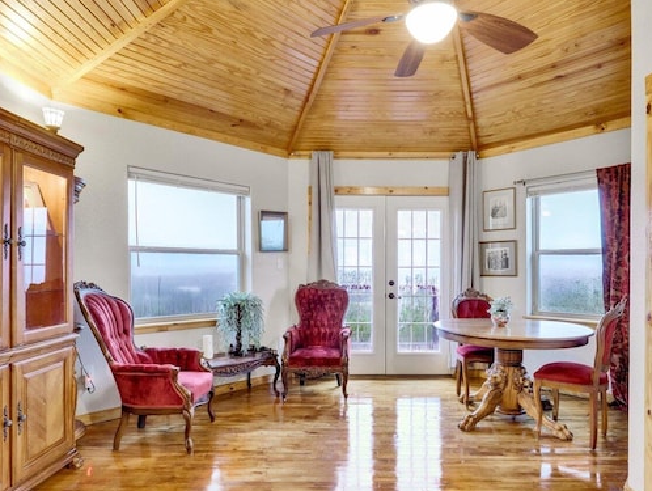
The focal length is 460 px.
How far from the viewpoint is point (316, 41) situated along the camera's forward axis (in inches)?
168

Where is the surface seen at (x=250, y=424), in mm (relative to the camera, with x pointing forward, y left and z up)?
(3684, 607, -1464)

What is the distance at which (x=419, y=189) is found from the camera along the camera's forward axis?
525cm

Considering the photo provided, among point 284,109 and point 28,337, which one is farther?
point 284,109

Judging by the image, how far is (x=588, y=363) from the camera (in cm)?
420

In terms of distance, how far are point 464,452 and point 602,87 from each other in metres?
3.43

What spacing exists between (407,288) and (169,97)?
3147 millimetres

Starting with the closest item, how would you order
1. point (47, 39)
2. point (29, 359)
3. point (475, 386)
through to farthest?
point (29, 359) < point (47, 39) < point (475, 386)

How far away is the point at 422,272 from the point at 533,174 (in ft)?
5.25

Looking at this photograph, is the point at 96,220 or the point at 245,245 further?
the point at 245,245

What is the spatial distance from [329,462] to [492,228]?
129 inches

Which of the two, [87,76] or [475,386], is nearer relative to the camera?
[87,76]

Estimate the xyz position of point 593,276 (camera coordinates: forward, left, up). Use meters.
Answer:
(4.32, -2.64, -0.31)

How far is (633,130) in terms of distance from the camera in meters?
2.40

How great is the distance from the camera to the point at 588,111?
4.32m

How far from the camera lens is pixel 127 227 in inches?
166

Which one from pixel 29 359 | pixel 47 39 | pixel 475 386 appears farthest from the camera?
pixel 475 386

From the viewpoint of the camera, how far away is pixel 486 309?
4.50 metres

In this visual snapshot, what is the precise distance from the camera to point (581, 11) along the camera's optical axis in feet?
11.8

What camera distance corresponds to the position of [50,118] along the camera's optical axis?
3.36 m

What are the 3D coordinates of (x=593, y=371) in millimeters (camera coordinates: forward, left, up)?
(3058, -1890, -887)

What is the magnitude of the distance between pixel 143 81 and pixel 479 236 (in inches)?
147

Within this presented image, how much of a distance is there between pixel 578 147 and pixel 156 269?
14.1ft
